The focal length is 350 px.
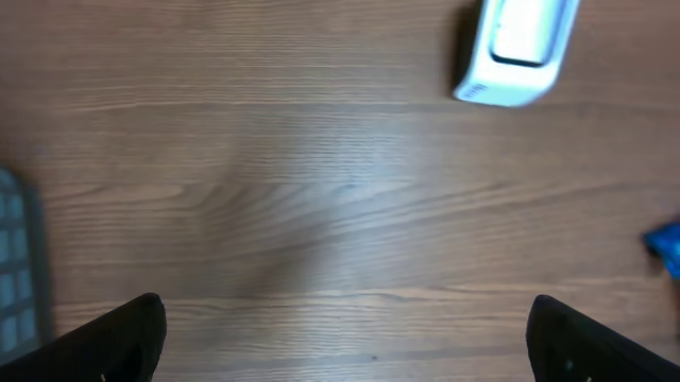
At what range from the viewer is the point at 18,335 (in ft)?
0.956

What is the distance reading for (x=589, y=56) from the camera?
0.428 metres

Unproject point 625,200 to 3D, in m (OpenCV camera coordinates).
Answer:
(0.356, 0.010, 0.429)

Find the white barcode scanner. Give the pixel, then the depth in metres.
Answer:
(519, 51), 0.344 metres

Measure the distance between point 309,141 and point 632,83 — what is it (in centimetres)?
41.7

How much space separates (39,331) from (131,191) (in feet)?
0.503

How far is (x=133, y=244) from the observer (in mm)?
364

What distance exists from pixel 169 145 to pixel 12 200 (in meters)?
0.140

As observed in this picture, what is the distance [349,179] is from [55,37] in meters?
0.347

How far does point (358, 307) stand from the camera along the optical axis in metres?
0.389

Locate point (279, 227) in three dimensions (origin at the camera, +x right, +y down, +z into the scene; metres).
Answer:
(-0.069, 0.039, 0.381)

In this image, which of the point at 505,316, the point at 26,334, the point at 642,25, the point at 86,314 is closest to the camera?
the point at 26,334

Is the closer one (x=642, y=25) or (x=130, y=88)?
(x=130, y=88)

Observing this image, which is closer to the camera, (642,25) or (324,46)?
(324,46)

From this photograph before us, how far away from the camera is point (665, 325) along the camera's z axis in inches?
16.93

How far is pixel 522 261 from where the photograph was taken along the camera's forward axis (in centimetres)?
41.2

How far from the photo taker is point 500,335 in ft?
1.333

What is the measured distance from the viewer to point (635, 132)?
1.421 feet

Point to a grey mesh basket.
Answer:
(17,275)
